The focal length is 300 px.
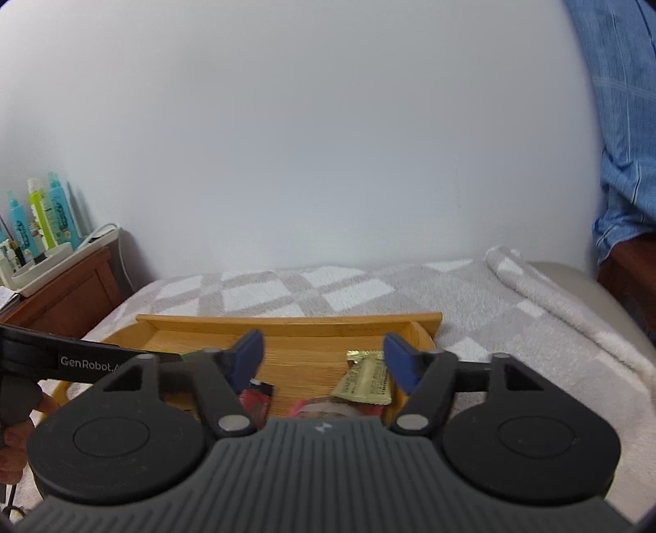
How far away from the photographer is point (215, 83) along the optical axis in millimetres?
424

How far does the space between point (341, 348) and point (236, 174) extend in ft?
1.169

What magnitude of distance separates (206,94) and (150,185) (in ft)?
0.739

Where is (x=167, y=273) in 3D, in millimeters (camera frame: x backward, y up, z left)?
(-625, -29, 355)

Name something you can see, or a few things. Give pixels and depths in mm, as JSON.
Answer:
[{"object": "gold packet", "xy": [365, 379], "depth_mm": 207}]

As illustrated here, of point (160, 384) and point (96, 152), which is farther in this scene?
point (96, 152)

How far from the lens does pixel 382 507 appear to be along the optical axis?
3.5cm

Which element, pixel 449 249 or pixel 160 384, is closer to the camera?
pixel 160 384

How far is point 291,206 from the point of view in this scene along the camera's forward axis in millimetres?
496

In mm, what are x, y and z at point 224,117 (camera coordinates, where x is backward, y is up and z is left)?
(-449, 238, 166)

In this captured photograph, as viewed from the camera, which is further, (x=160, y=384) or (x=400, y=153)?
(x=400, y=153)

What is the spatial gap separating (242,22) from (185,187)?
0.316 metres

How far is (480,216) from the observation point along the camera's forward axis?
42.9 centimetres

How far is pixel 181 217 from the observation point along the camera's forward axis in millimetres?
553

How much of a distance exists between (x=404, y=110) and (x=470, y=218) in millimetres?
192

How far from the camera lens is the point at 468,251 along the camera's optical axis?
457 mm

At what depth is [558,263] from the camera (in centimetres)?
38.5

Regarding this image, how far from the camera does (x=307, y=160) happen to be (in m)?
0.455
